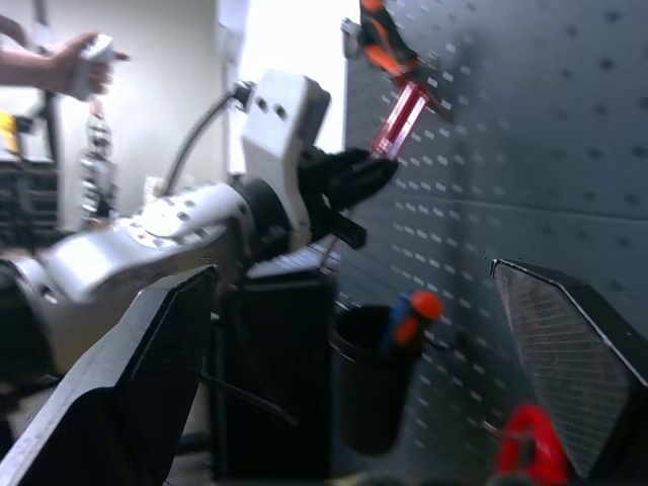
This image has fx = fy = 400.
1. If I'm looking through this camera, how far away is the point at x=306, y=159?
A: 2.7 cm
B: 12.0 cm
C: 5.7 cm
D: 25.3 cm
D: 25.3 cm
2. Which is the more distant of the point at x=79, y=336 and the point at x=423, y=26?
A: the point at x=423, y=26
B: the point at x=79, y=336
A: the point at x=423, y=26
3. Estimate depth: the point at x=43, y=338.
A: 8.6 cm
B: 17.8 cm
B: 17.8 cm
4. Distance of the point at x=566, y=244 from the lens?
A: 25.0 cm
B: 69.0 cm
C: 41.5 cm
A: 25.0 cm
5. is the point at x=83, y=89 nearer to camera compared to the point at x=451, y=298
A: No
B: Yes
A: No
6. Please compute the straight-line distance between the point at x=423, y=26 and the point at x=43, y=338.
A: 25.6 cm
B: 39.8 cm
B: 39.8 cm
